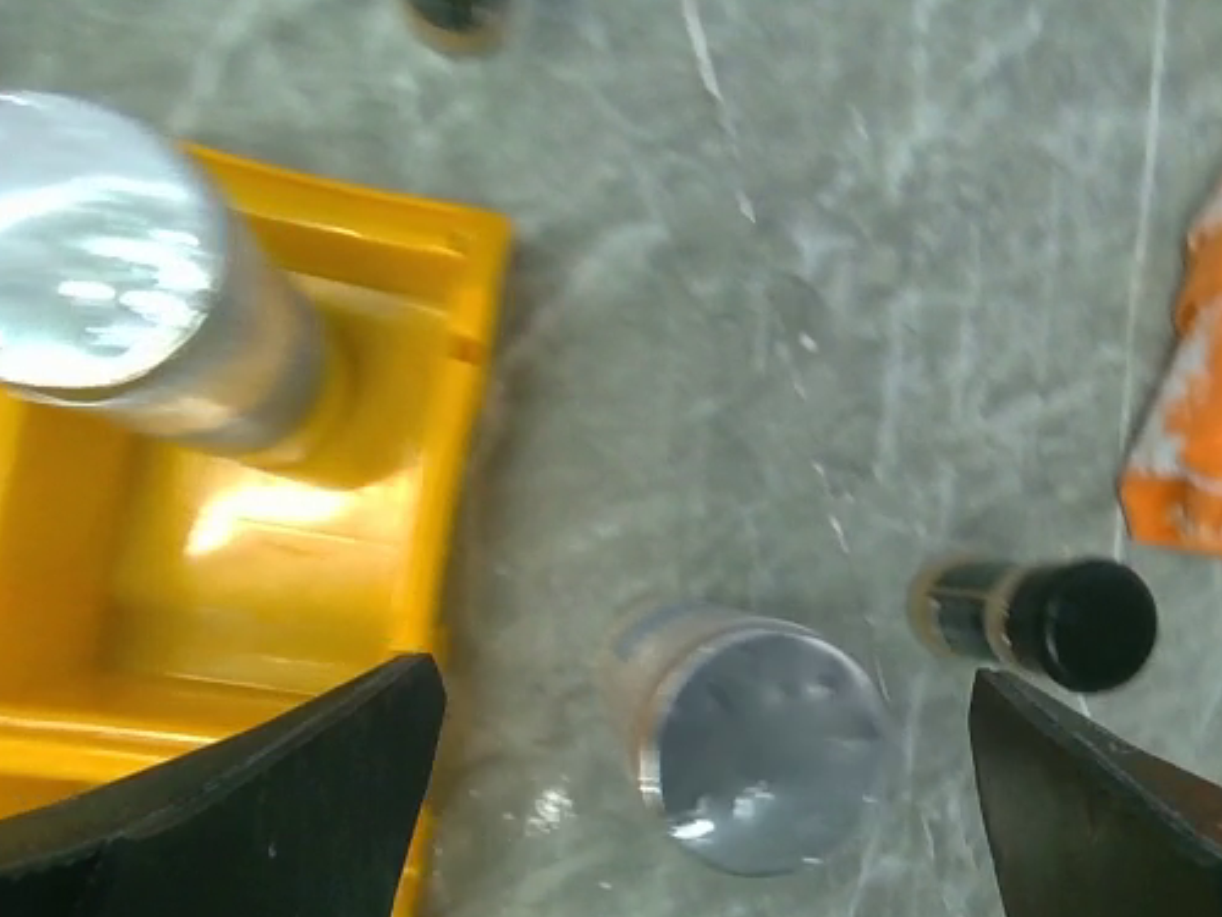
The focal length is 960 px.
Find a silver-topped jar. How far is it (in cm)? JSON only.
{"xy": [123, 297], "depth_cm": 18.1}
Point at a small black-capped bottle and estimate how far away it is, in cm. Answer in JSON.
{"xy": [1074, 624], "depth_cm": 27.8}
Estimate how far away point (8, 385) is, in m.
0.182
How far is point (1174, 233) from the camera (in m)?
0.402
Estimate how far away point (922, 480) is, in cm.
37.9
